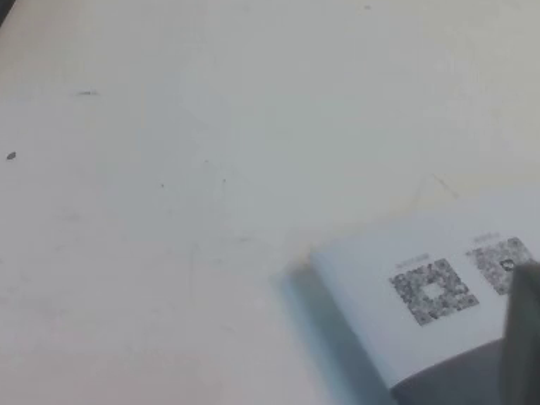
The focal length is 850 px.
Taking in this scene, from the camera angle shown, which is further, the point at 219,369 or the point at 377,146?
the point at 377,146

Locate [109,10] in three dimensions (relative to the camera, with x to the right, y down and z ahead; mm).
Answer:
(-79, -95, 415)

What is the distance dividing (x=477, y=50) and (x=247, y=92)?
0.109m

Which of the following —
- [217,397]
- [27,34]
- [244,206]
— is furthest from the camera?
[27,34]

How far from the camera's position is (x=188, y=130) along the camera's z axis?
13.67 inches

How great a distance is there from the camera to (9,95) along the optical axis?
0.364 metres

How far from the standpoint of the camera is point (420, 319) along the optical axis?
0.869 ft

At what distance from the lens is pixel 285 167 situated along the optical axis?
0.331m

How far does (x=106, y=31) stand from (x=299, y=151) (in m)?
0.126

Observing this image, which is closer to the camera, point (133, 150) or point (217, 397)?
point (217, 397)

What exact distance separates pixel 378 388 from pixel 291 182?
0.094 meters

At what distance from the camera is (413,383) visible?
248 mm

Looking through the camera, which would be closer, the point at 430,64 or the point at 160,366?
the point at 160,366

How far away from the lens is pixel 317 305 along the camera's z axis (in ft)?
0.925

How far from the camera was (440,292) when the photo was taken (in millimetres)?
274

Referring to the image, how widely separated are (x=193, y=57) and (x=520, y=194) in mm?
158

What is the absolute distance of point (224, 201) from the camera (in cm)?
31.7

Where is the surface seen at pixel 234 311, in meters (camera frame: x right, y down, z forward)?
(-0.012, 0.035, 0.280)

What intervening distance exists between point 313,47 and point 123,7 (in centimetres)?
10.0

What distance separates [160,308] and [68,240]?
0.154 feet

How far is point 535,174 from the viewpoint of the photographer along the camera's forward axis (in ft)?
1.078

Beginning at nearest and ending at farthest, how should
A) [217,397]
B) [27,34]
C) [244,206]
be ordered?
[217,397] → [244,206] → [27,34]

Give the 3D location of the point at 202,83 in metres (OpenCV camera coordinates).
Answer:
(-0.030, -0.052, 0.371)
